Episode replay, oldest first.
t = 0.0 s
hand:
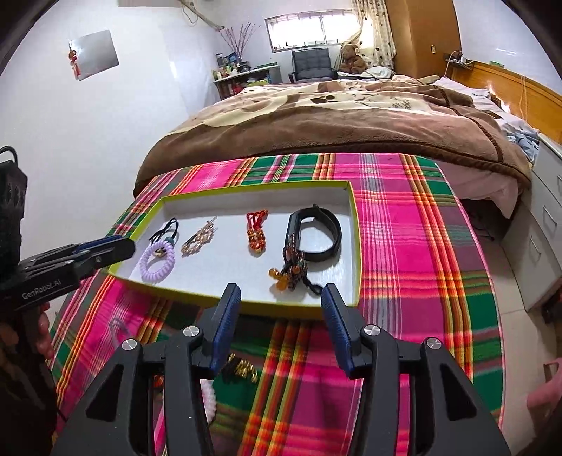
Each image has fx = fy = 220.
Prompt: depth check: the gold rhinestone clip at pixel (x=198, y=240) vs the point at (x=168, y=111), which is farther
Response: The point at (x=168, y=111).

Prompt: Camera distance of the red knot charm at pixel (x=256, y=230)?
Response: About 9.2 inches.

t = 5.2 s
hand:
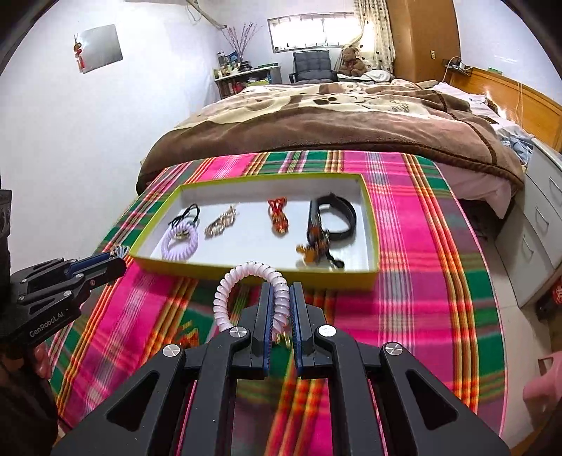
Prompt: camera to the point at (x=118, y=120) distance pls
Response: About 42.7 inches.

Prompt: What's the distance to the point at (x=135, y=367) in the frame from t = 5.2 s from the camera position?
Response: About 6.0 inches.

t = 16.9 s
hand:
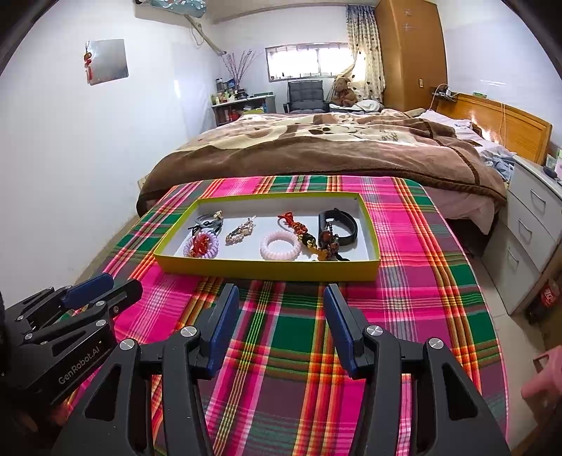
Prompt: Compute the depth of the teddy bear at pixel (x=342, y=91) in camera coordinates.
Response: About 85.9 inches.

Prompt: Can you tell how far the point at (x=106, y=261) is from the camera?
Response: About 12.0 inches.

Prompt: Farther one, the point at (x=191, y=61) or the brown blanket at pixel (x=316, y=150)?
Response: The point at (x=191, y=61).

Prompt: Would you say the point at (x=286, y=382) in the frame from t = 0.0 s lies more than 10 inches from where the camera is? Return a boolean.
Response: False

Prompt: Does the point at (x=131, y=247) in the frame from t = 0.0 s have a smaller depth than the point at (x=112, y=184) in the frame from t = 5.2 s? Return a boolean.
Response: True

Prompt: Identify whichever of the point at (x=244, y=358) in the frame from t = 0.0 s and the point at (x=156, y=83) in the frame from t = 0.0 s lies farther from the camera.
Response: The point at (x=156, y=83) in the frame from t = 0.0 s.

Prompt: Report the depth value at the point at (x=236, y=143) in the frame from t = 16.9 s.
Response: About 36.3 inches.

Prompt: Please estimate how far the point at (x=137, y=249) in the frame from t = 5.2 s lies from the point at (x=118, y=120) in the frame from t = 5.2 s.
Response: About 61.6 inches.

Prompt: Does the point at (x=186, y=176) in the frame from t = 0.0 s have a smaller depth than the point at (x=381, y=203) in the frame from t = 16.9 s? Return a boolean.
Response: False

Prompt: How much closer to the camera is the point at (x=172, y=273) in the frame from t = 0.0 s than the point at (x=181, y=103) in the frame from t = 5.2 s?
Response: 57.0 inches.

